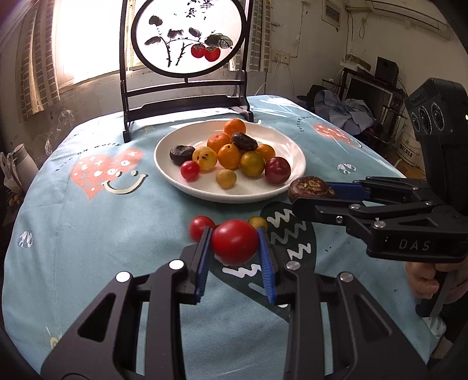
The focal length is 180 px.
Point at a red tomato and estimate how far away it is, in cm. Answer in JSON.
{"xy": [234, 240], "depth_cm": 10.3}
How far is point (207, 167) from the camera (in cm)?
26.9
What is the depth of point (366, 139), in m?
0.853
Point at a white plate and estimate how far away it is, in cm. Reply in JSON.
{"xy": [247, 186], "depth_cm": 26.3}
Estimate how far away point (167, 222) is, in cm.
20.7
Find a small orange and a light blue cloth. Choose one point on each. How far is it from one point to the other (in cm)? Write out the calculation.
Small orange: pixel (230, 156), depth ≈ 27.1 cm
Light blue cloth: pixel (151, 221), depth ≈ 20.5 cm
Difference in the image plane ≈ 13.1 cm
Depth difference = 27.1 - 20.5 = 6.6 cm
Straight-line distance = √(difference in the image plane² + depth difference²) = √(13.1² + 6.6²) = 14.7 cm
